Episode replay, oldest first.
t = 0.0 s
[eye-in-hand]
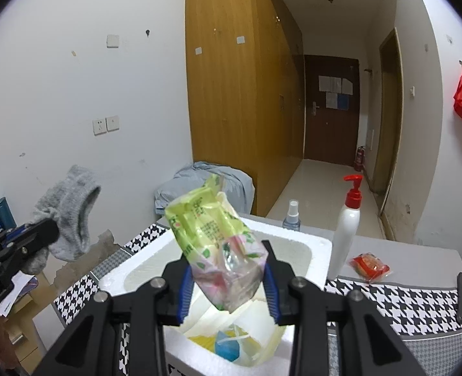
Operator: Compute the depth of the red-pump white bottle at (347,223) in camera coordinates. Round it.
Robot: approximately 27 cm
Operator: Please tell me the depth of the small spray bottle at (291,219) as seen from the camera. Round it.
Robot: approximately 36 cm
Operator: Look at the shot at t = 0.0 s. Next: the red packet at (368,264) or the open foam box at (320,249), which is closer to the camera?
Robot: the open foam box
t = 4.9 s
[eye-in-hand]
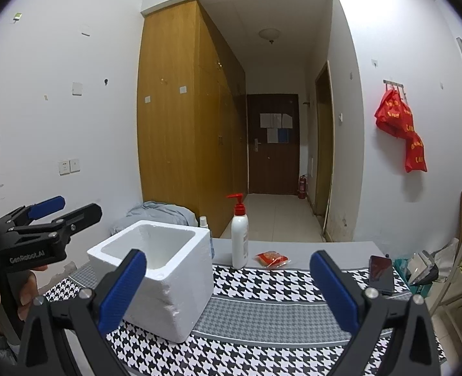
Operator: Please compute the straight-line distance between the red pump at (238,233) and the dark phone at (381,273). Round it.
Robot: approximately 41 cm
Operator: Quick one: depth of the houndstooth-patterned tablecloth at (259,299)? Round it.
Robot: approximately 38 cm
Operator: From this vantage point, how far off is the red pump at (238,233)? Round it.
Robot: approximately 48 cm
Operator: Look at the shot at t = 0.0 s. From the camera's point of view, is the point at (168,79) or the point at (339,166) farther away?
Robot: the point at (339,166)
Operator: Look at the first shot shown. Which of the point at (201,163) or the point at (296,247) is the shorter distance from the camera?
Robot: the point at (296,247)
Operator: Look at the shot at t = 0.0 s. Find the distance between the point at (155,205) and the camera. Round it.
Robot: approximately 139 cm
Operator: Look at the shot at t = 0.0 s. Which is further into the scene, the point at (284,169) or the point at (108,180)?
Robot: the point at (284,169)
